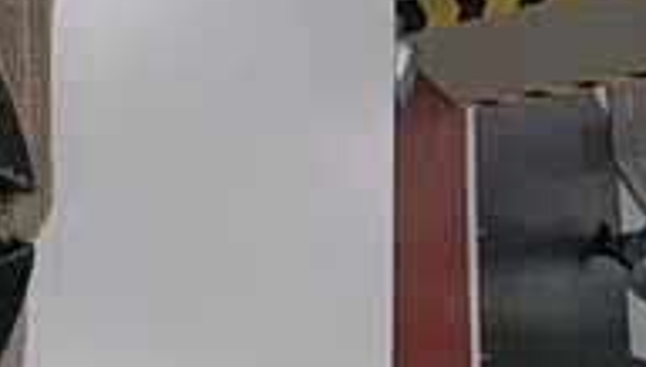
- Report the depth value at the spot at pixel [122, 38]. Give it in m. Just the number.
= 0.275
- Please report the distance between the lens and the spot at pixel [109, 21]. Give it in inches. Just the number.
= 10.7
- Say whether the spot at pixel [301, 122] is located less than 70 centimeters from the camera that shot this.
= yep
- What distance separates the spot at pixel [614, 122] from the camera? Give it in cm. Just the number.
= 652.1
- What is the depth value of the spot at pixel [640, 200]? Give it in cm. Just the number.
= 742.4
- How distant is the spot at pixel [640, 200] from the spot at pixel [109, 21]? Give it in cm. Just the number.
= 784.8
